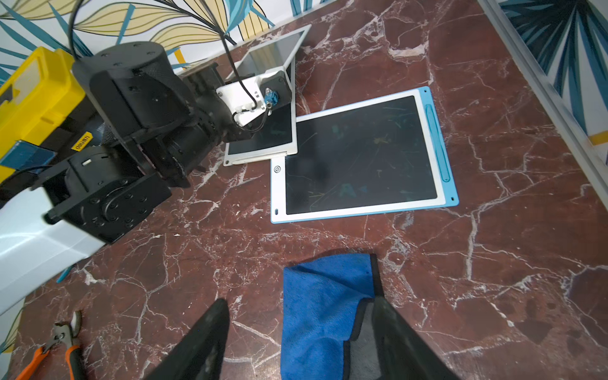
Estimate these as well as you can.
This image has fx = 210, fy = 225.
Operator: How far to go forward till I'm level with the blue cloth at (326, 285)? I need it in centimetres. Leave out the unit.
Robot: 14.7
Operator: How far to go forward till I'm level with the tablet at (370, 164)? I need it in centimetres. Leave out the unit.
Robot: 26.9
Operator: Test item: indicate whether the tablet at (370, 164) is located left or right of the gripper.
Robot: right
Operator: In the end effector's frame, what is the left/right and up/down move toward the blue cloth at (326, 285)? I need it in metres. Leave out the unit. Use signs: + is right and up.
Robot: (0.036, -0.161)
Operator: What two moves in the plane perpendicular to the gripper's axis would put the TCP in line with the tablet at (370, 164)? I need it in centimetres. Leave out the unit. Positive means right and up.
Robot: (11.5, -3.8)
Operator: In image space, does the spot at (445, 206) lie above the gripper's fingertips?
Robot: yes
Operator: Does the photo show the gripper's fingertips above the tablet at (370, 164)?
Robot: no
